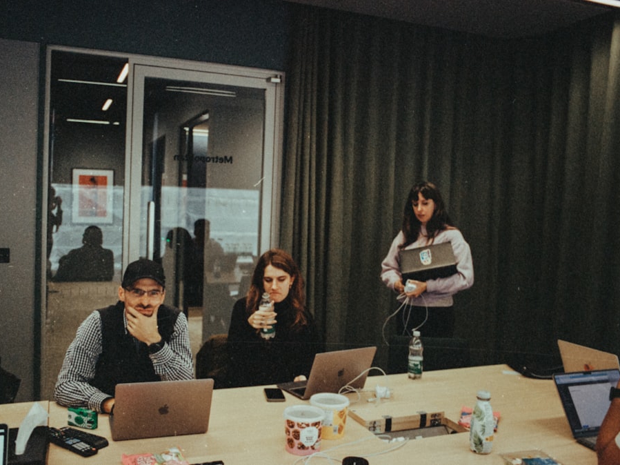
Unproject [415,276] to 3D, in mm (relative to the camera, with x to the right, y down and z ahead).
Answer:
(647, 273, 3503)

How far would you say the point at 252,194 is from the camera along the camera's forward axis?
398 centimetres

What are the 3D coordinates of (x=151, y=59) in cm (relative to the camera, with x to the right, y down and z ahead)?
(-102, -111, 362)

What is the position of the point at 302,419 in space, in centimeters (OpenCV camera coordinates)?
(-2, 53, 161)

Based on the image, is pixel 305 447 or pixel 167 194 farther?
pixel 167 194

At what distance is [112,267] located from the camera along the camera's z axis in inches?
142

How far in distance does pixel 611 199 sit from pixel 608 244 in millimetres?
284

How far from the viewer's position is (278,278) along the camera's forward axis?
9.08 ft

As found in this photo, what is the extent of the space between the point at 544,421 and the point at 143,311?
1561 millimetres

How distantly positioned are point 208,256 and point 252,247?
0.32 m

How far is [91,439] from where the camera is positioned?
1.62m

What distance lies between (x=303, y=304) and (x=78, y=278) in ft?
5.20

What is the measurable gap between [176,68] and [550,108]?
272 cm

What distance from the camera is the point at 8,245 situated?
3.31 m

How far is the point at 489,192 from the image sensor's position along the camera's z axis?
4649 millimetres

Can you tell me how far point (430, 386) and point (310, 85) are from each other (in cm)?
230

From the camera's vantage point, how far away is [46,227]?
340 centimetres

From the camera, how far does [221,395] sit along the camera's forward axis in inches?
83.8

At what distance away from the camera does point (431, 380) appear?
247 centimetres

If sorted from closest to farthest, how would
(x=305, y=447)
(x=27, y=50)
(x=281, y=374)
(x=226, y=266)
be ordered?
1. (x=305, y=447)
2. (x=281, y=374)
3. (x=27, y=50)
4. (x=226, y=266)

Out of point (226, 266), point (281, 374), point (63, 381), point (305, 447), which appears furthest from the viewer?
point (226, 266)

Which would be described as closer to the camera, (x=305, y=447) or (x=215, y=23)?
(x=305, y=447)

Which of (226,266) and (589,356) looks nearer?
(589,356)
